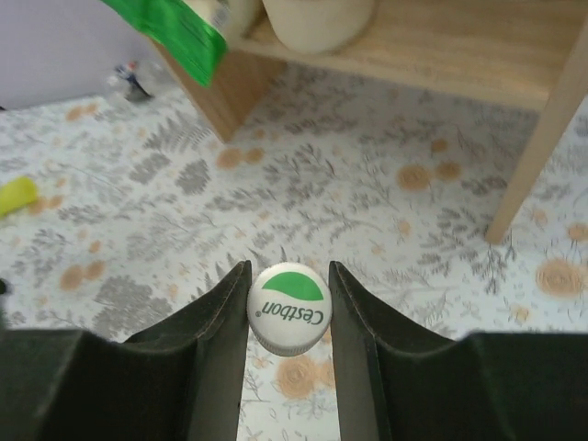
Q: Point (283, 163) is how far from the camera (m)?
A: Around 0.502 m
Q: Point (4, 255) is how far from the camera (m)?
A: Around 0.583 m
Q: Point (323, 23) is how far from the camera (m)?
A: Around 0.236 m
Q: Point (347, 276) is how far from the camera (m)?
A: Around 0.124 m
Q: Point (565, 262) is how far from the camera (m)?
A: Around 0.353 m
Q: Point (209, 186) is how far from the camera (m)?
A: Around 0.522 m
